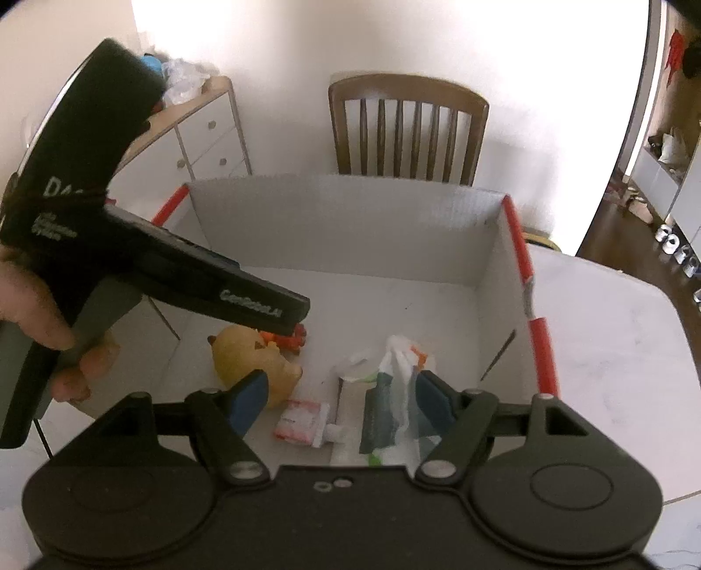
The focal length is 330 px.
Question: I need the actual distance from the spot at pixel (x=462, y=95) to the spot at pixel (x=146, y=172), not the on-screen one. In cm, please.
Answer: 81.1

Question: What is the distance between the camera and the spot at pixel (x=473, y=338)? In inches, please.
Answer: 10.3

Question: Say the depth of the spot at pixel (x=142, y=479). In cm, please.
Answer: 4.6

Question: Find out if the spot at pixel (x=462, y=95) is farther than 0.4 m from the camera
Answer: Yes

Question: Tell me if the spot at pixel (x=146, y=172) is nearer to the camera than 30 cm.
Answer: No

